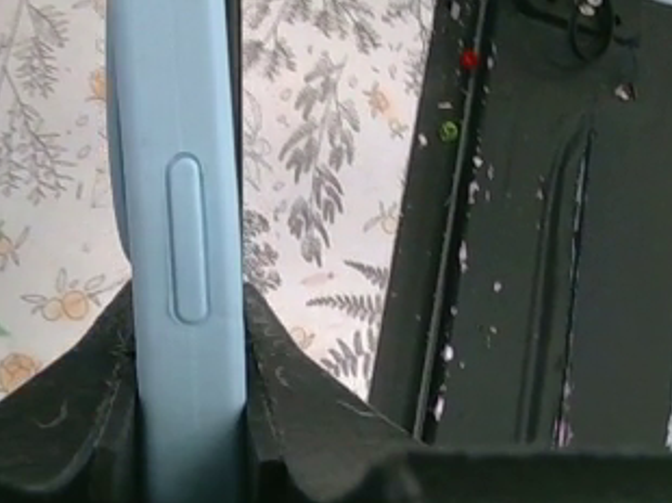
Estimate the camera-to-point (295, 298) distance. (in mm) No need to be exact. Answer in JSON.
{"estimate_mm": 397}
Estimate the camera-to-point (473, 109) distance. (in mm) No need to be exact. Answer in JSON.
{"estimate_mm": 461}
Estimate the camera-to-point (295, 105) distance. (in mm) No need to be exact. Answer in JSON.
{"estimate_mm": 419}
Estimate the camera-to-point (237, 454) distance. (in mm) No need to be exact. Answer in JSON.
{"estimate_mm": 93}
